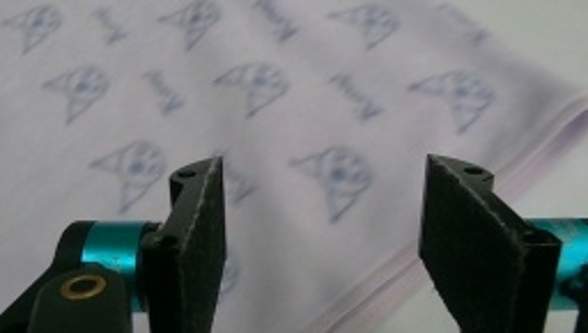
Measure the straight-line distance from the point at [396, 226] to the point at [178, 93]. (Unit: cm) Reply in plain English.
The distance from the point at [396, 226] to the point at [178, 93] is 10.7 centimetres.
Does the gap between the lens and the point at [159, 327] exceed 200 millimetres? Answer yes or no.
no
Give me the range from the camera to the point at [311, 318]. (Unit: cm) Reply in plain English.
From where the picture was taken, the point at [311, 318] is about 16.1 centimetres away.
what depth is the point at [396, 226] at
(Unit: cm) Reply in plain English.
The depth of the point at [396, 226] is 17.7 centimetres.
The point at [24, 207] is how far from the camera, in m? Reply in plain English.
The range from the camera to the point at [24, 207] is 0.187 metres.
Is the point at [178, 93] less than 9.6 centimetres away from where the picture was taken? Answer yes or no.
no
